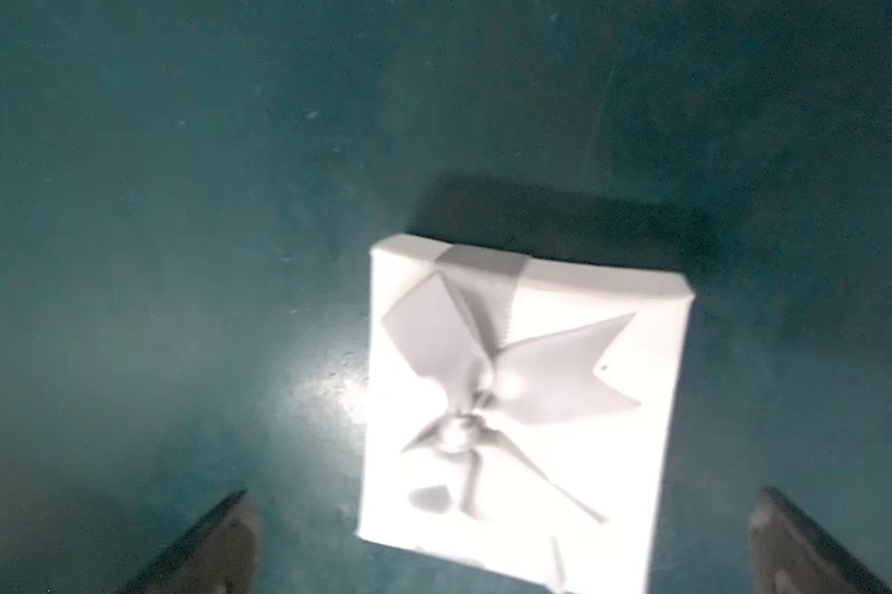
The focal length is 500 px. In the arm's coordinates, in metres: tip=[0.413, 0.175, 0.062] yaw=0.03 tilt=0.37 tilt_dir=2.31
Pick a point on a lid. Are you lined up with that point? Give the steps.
Lid: at (521, 420)
Where the gripper would land: (520, 456)
Error right in the picture ≈ 0.000 m
Error up in the picture ≈ 0.008 m
Picture right, in the arm's axes = (cos(yaw), sin(yaw)) = (cos(0.03), sin(0.03)) = (1.000, 0.030)
Picture up, in the arm's axes = (-sin(yaw), cos(yaw)) = (-0.030, 1.000)
Move = error right * picture right + error up * picture up = 0.000 * (1.000, 0.030) + 0.008 * (-0.030, 1.000) = (0.000, 0.008) m
New position = tip + move = (0.413, 0.175) + (0.000, 0.008) = (0.413, 0.183) m
Distance to move = sqrt(0.000^2 + 0.008^2) = 0.008 m
Lined up (within 0.02 m)? 0.008 < 0.02, so yes
